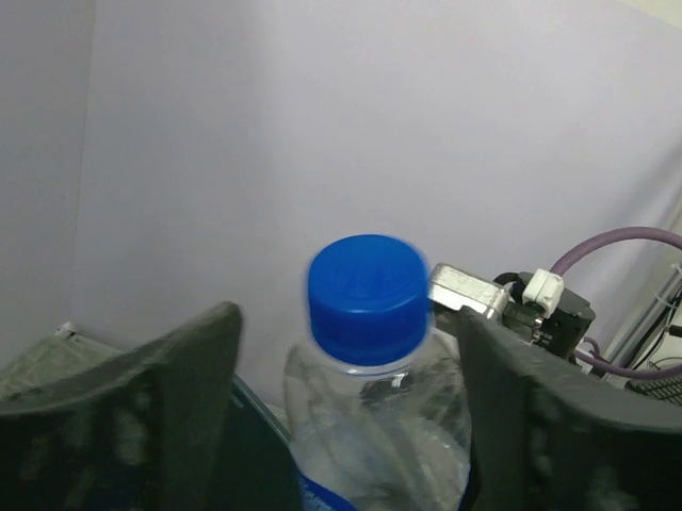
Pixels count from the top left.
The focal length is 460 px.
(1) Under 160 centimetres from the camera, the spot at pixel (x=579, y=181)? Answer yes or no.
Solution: yes
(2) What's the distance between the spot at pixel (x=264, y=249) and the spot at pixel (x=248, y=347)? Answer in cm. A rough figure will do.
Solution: 22
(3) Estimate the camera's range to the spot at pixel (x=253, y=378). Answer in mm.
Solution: 952
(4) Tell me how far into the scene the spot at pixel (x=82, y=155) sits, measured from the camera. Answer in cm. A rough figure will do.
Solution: 83
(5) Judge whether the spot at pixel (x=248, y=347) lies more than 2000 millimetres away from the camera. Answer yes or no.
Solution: no
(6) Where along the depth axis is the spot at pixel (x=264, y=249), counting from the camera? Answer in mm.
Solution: 839
